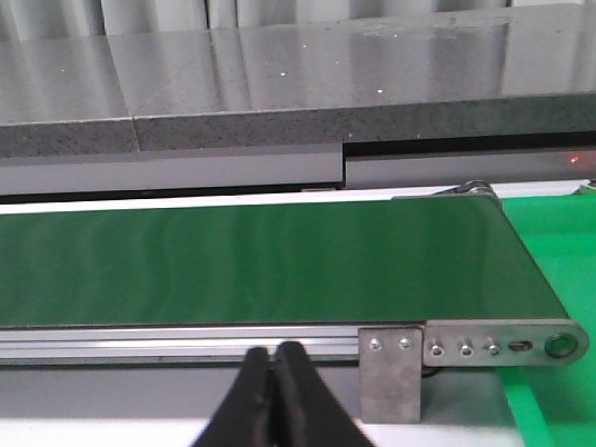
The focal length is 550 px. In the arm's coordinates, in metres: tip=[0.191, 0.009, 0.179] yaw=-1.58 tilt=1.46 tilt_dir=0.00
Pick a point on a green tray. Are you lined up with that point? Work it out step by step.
Green tray: pixel (570, 409)
Going straight down, the gripper lands: below the picture
Error right in the picture ≈ 0.159 m
Error up in the picture ≈ 0.151 m
Picture right, in the arm's axes = (cos(yaw), sin(yaw)) = (cos(-1.58), sin(-1.58)) = (-0.009, -1.000)
Picture up, in the arm's axes = (-sin(yaw), cos(yaw)) = (1.000, -0.009)
Move = error right * picture right + error up * picture up = 0.159 * (-0.009, -1.000) + 0.151 * (1.000, -0.009) = (0.150, -0.160) m
Target = tip + move = (0.191, 0.009) + (0.150, -0.160) = (0.341, -0.151) m
Distance to move = sqrt(0.150^2 + (-0.160)^2) = 0.219 m
Lined up (within 0.02 m)? 0.219 >= 0.02, so no
